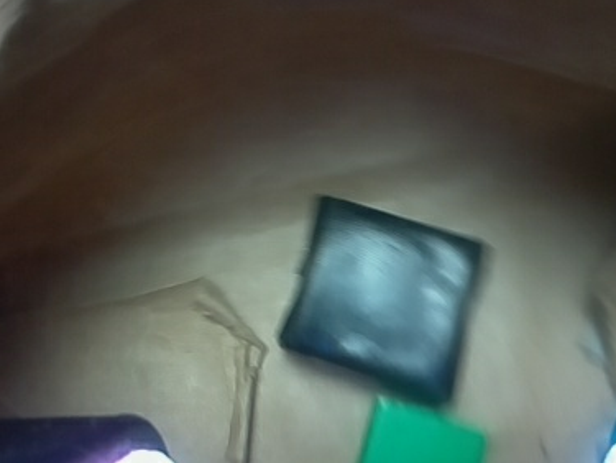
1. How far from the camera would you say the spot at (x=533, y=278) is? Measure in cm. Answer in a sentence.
The depth is 15.1 cm.
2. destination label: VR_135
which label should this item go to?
VR_135
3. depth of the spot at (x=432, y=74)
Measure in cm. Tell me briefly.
14.7 cm from the camera.
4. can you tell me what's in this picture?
a blurry close-up of a dark, shiny square packet and a green block on a creased brown papery surface, with part of a dark object and a bright glow in the lower left corner.
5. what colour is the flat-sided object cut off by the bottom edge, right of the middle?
green
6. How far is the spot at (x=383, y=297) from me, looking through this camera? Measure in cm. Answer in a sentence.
I'd say 13.5 cm.
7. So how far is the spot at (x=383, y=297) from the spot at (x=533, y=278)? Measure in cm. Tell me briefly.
Close to 4.9 cm.
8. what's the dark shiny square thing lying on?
a brown papery surface
